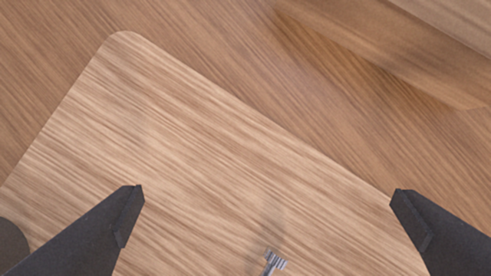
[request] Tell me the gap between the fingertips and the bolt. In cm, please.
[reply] 2.5 cm
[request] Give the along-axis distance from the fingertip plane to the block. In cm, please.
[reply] 2.2 cm
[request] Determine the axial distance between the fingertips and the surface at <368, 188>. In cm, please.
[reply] 1.1 cm
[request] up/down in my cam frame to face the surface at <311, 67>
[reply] up
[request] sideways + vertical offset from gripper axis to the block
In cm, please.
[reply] right 4.9 cm, up 5.0 cm
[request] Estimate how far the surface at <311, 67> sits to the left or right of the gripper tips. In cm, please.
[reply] right 2.0 cm
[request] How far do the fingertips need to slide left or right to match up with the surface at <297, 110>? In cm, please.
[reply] right 1.3 cm
